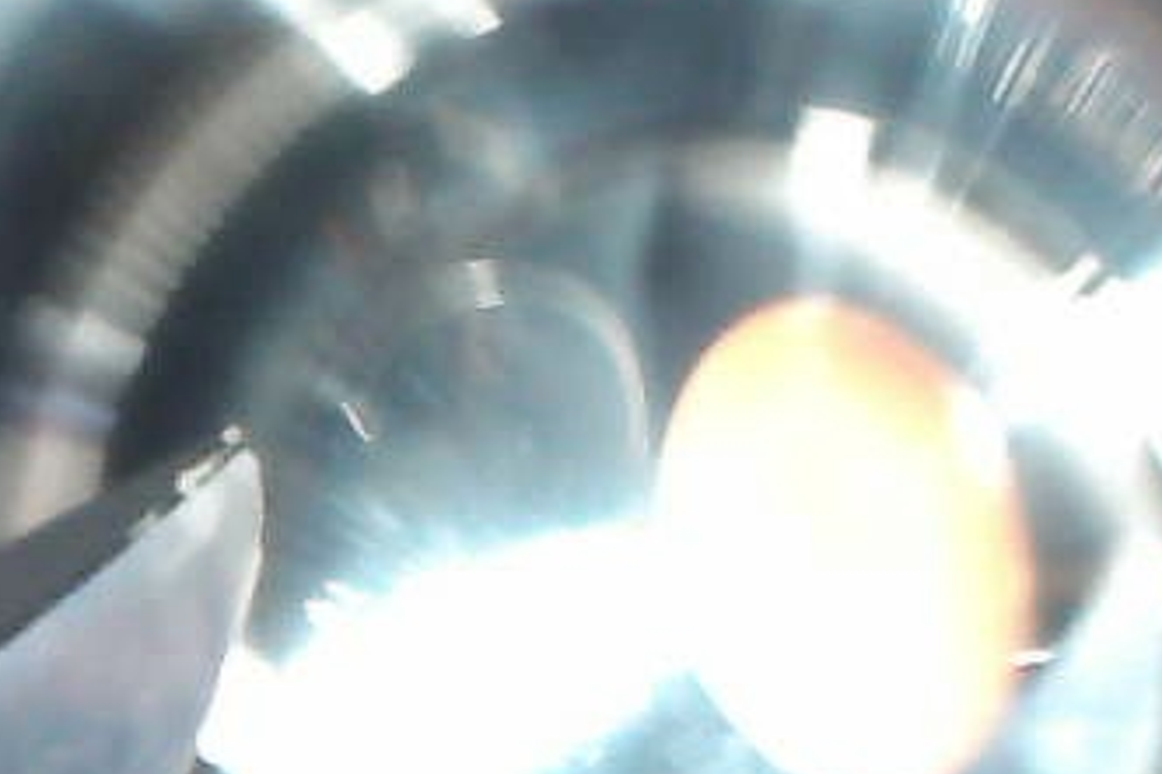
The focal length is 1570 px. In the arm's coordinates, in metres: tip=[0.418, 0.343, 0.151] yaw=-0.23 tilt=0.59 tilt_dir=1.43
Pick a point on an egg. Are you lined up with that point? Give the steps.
Egg: pixel (922, 579)
Where the gripper would land: (817, 496)
Offset right in the image ≈ 0.015 m
Offset up in the image ≈ -0.012 m
Image right, in the arm's axes = (cos(yaw), sin(yaw)) = (cos(-0.23), sin(-0.23)) = (0.974, -0.228)
Image up, in the arm's axes = (-sin(yaw), cos(yaw)) = (0.228, 0.974)
Move = offset right * image right + offset up * image up = 0.015 * (0.974, -0.228) + (-0.012) * (0.228, 0.974) = (0.012, -0.015) m
Target = tip + move = (0.418, 0.343) + (0.012, -0.015) = (0.430, 0.328) m
Distance to move = sqrt(0.012^2 + (-0.015)^2) = 0.019 m
Lined up (within 0.02 m)? 0.019 < 0.02, so yes
